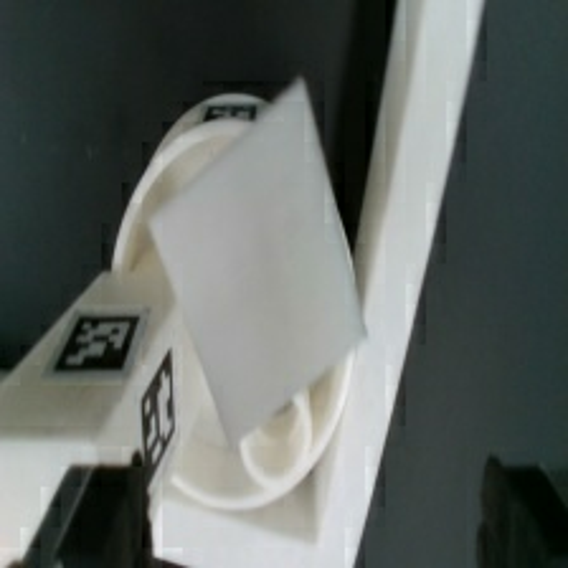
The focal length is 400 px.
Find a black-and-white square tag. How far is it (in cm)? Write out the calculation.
Location: (105, 343)
Edges: (64, 342), (138, 342)
Span in pixels = 138 - 64 = 74 px
Actual span ~ 2.2 cm
Distance from the camera = focal length * actual span / span in pixels = 400 * 2.2 / 74 = 11.9 cm
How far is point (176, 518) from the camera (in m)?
0.181
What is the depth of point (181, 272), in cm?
8.2
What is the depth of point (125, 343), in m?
0.126
